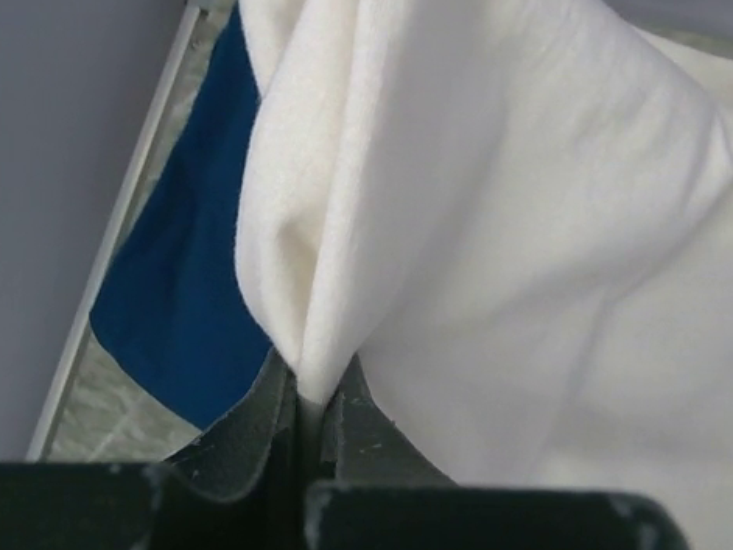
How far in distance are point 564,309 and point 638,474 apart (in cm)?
7.9

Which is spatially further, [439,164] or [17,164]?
[17,164]

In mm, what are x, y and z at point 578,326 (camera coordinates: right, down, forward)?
(69, 17, 201)

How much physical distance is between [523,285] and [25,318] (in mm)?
316

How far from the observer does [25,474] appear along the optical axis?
3.3 centimetres

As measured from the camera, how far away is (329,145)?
128 millimetres

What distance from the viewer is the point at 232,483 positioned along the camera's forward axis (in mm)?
69

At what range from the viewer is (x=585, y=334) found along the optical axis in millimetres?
205

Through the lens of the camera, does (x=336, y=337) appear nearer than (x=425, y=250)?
Yes

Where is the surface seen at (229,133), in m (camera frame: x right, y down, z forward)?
(-0.066, -0.068, 0.293)

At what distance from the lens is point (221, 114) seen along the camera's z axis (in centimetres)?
29.5

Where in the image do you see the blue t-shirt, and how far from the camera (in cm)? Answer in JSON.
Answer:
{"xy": [187, 257], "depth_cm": 29.4}

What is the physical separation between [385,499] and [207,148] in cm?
28.6

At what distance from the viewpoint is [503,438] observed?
0.201m

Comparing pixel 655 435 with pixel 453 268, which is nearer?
pixel 453 268

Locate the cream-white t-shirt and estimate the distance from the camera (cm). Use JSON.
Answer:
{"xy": [506, 193], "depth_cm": 17.2}

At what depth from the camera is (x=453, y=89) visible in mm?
150

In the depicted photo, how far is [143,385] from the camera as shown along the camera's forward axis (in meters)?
0.301

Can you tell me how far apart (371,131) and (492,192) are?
0.054m
